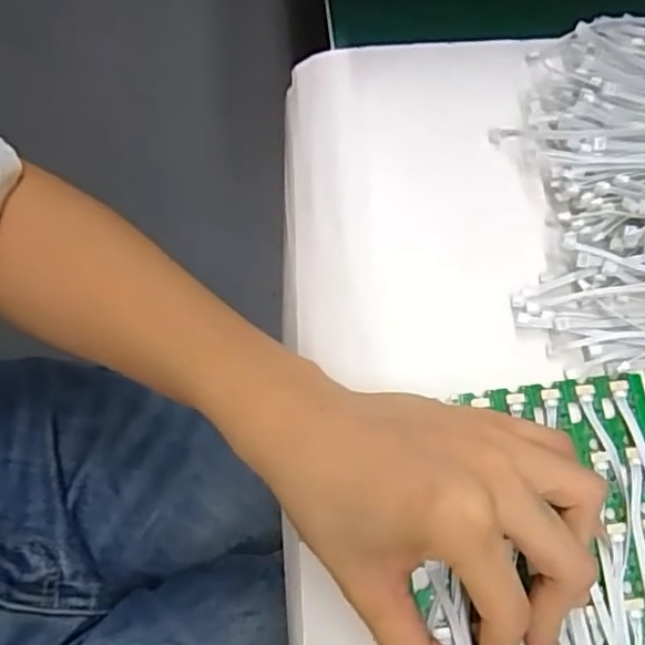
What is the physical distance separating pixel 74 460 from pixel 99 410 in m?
0.040

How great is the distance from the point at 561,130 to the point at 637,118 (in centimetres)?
3.9

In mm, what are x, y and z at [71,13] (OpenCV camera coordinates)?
(-633, -796, 1887)

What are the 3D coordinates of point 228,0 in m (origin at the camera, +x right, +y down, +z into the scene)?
(-0.213, -0.800, 1.766)

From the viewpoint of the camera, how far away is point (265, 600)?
0.369 metres

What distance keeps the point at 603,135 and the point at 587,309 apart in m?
0.087

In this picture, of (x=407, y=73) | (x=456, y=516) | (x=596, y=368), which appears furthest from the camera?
(x=407, y=73)

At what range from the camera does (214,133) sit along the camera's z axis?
192.6 cm

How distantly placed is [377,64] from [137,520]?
0.311 meters

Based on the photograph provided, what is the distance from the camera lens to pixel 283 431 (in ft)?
0.844

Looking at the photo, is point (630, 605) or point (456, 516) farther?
point (630, 605)

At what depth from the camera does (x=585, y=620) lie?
0.248 m

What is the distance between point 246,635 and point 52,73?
6.228 ft

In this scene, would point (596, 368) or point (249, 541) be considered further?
point (249, 541)

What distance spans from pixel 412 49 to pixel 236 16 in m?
1.560

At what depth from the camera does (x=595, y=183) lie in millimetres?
305

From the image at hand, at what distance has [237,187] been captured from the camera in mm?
1956

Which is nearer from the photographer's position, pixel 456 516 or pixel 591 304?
pixel 456 516

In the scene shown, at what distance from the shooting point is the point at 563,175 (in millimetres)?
315

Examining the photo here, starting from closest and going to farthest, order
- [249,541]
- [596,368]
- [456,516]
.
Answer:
[456,516], [596,368], [249,541]

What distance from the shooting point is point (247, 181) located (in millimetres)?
1939

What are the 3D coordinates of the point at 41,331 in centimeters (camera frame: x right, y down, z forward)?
(-14.4, 0.8, 36.8)

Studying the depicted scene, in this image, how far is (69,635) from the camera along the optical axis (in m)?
0.387
